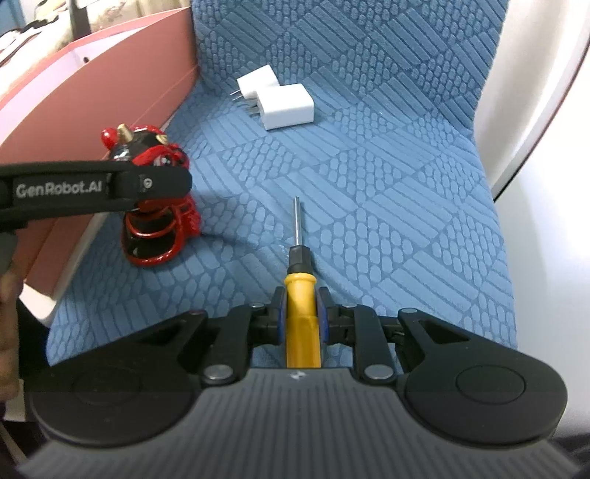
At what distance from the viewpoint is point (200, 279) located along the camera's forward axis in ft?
0.588

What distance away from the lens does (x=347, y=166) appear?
0.793ft

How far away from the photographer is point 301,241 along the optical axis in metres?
0.194

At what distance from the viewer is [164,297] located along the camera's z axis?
170 mm

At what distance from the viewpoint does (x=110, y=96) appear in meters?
0.187

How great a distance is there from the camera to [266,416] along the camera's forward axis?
43 millimetres

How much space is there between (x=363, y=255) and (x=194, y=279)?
121mm

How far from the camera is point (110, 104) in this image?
190mm

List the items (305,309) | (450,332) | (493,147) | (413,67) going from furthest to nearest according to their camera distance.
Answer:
(493,147) → (413,67) → (305,309) → (450,332)

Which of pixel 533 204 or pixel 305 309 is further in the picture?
pixel 533 204

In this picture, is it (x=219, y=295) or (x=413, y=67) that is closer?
(x=219, y=295)

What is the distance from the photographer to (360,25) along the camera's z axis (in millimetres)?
231

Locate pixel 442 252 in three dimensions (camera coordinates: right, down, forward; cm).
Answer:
(11.1, 2.0, 19.5)

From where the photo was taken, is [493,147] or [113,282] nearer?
[113,282]

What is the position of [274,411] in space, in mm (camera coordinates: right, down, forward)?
(-5, 36, 44)

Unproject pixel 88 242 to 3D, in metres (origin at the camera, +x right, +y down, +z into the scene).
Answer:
(-0.193, 0.013, 0.192)

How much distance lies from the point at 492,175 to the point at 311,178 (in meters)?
0.336

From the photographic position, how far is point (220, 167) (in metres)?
0.240

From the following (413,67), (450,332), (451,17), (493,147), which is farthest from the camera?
(493,147)

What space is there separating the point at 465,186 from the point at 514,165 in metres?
0.191

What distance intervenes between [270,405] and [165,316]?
14.7 cm

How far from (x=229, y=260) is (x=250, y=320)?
0.105 metres

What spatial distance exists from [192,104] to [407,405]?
354mm
